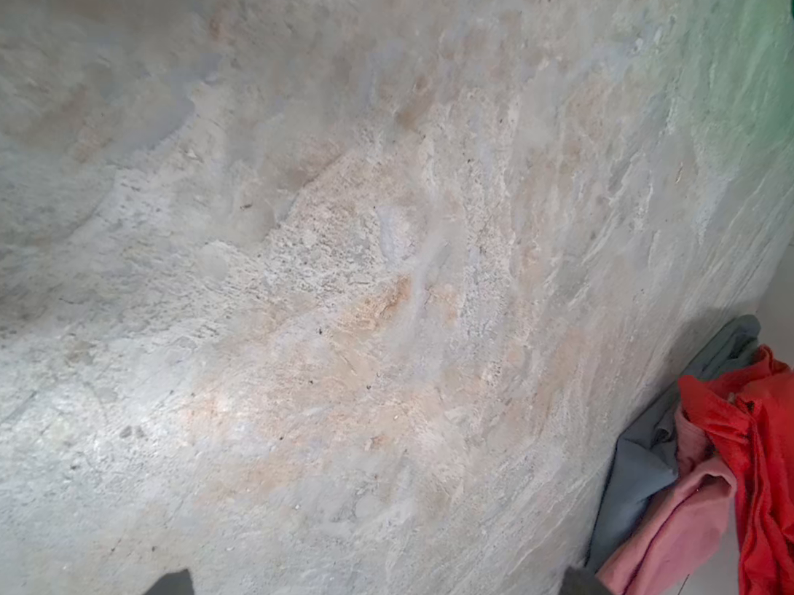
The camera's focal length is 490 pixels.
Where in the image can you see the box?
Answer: Not in view
